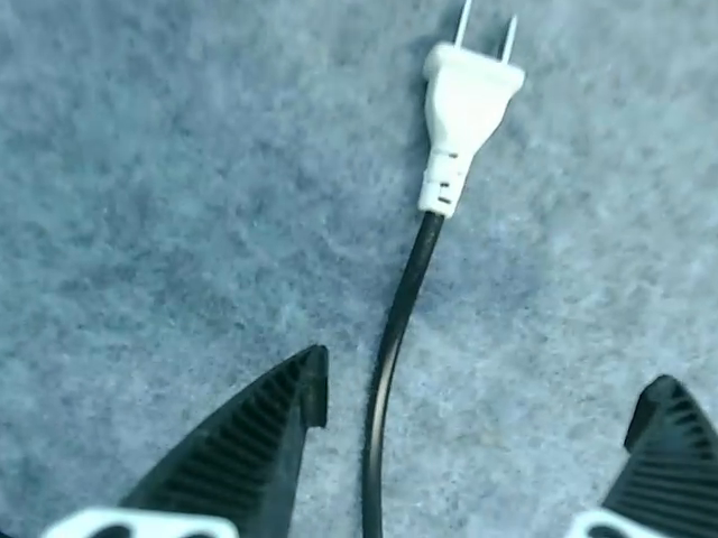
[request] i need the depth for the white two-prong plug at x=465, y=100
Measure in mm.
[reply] 121 mm.
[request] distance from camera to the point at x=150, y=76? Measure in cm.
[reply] 12.2 cm.
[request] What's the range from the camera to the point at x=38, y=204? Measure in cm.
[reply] 12.0 cm.
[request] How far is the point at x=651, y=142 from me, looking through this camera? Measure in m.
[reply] 0.138 m.
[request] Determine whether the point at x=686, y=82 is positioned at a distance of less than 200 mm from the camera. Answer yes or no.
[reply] Yes.
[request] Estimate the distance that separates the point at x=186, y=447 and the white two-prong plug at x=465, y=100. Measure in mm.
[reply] 95 mm.
